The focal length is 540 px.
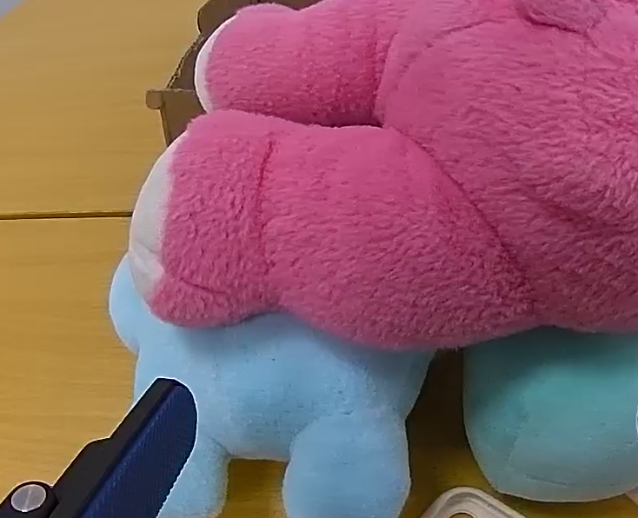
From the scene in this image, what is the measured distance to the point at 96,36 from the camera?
0.640 meters

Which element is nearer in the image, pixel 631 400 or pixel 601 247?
pixel 601 247

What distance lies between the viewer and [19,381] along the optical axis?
27.4 cm

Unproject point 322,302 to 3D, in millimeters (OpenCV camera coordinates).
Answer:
(1, 13, 162)

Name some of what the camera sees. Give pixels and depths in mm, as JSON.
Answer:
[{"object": "big pink strawberry bear", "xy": [556, 168], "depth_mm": 119}, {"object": "light blue plush", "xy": [287, 437], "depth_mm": 186}, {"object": "teal plush", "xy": [565, 411], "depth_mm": 165}]

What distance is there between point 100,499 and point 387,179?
11.3 cm

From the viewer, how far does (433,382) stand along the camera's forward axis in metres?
0.268

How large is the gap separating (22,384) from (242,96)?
0.211m

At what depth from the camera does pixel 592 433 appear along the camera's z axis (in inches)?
6.39

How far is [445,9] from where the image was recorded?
0.481 feet

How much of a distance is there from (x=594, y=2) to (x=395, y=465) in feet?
0.526

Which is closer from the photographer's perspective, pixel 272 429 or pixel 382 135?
pixel 382 135

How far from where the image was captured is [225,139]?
17.0cm

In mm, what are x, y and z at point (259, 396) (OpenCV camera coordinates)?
(-22, 48, 184)

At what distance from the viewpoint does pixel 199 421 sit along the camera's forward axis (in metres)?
0.196

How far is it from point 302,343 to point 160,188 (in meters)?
0.071

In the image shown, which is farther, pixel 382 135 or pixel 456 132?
pixel 382 135

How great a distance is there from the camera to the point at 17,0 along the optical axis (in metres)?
0.967
